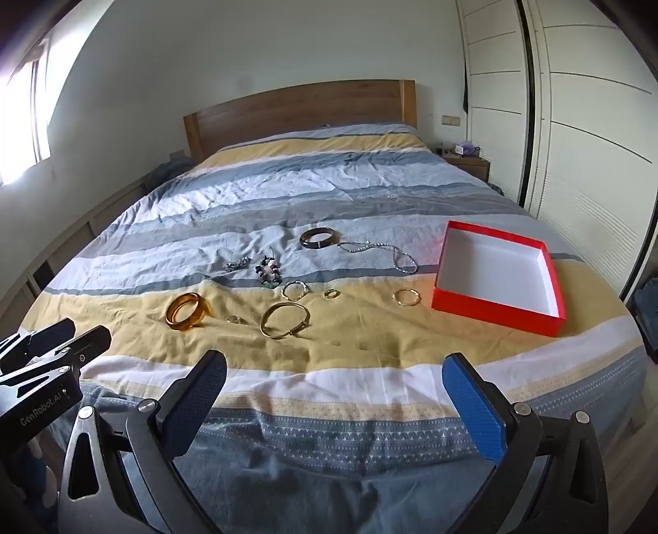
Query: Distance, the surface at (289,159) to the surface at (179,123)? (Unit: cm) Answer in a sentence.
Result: I'd say 132.5 cm.
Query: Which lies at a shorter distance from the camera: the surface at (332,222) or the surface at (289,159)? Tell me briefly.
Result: The surface at (332,222), by the look of it.
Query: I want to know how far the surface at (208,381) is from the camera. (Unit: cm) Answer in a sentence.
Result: Its depth is about 8.5 cm.
